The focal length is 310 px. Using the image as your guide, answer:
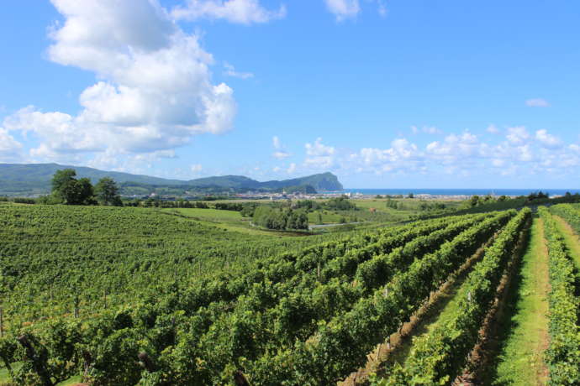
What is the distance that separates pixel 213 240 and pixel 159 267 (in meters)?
22.9

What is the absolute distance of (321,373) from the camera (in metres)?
9.79

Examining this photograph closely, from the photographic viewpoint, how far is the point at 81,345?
438 inches

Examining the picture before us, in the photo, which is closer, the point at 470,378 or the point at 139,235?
the point at 470,378

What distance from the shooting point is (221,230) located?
224 ft

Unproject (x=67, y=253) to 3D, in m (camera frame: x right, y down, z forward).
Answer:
(-25.67, 7.04, 35.75)

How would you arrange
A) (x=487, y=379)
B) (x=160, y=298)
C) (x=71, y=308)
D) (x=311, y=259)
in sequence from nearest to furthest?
(x=487, y=379), (x=160, y=298), (x=71, y=308), (x=311, y=259)

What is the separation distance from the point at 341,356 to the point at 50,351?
10.4 metres

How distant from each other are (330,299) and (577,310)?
1036 cm

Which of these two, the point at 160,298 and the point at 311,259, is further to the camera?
the point at 311,259

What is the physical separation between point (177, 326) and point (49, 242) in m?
38.3

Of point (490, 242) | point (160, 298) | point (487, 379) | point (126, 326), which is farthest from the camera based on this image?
point (490, 242)

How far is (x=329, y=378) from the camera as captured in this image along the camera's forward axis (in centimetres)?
985

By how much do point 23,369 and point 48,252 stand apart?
31330 millimetres

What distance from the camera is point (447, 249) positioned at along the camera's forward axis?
22359 millimetres

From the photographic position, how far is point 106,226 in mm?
52875

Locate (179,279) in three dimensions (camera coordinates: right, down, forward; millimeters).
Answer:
(-9790, 7631, 27422)

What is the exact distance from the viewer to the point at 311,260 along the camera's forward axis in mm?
27875

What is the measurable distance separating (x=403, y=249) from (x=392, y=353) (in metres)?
14.7

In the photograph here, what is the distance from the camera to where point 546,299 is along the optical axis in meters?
17.1

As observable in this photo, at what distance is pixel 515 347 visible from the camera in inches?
490

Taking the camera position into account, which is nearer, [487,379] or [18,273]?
[487,379]

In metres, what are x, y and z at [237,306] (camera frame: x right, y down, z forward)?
(-2.61, 5.66, 15.38)
